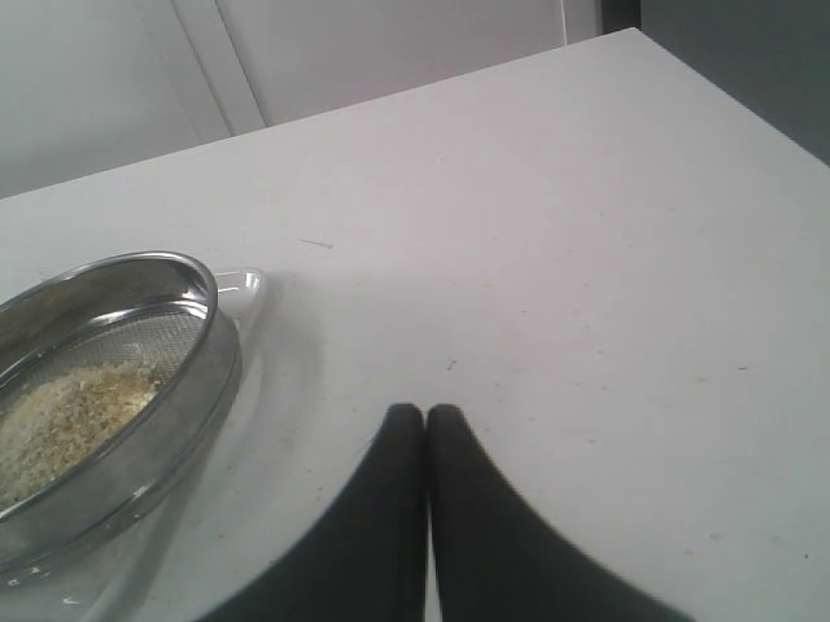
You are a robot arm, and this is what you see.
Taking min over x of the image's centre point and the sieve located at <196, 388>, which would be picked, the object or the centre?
the object
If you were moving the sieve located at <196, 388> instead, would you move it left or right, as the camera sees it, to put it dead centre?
right
